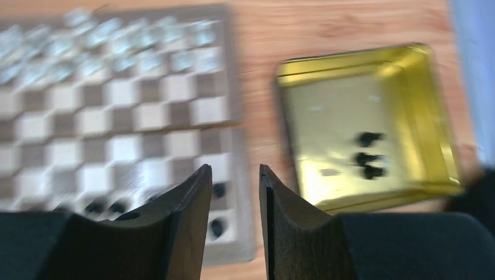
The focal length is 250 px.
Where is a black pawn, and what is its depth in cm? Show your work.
Position in the image: (366, 137)
Opposite edges: (357, 139), (382, 139)
Size in pixels = 382 − 357 = 25 px
Real size ≈ 3.0 cm
Distance from the camera = focal length × real size / size in pixels = 250 × 3.0 / 25 = 30.0 cm
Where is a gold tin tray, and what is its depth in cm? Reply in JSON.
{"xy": [351, 93], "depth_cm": 31.6}
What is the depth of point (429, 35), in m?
0.337
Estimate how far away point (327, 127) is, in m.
0.308
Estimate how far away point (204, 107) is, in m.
0.276
